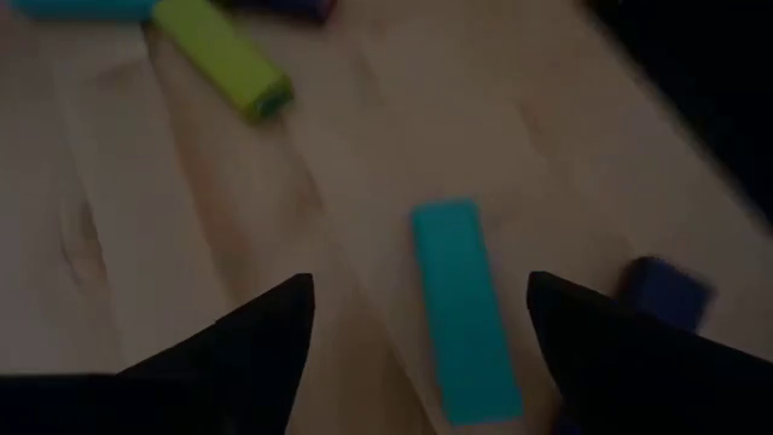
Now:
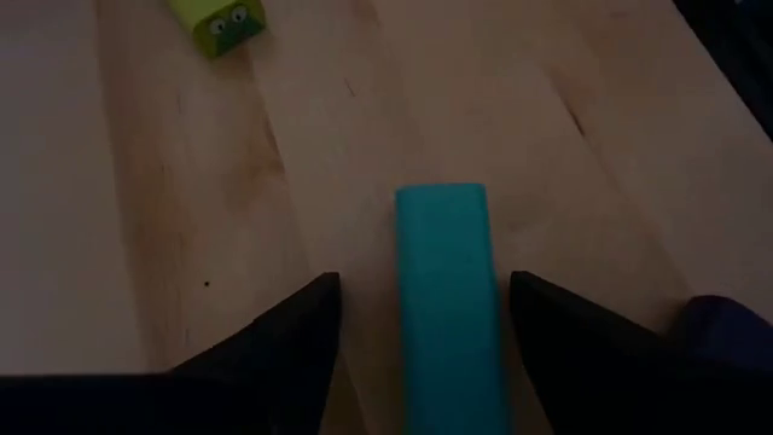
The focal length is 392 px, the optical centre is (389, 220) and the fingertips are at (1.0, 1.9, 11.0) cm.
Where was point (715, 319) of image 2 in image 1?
[647, 275]
